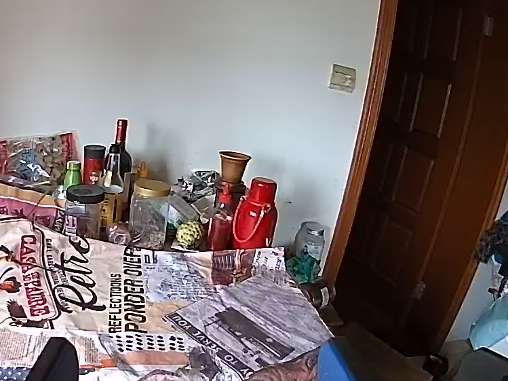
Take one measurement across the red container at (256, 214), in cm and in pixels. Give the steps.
Actual size ≈ 16.9 cm
Opposite edges: (255, 178), (255, 248)
Apparent size = 248 - 178 = 70 px
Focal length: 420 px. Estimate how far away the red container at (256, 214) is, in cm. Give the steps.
Depth = focal length · actual size / apparent size = 420 · 16.9 / 70 = 101.4 cm
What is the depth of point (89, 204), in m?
0.90
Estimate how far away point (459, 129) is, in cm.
167.8
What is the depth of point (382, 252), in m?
2.24
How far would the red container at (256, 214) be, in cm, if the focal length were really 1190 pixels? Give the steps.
Depth = focal length · actual size / apparent size = 1190 · 16.9 / 70 = 287.3 cm
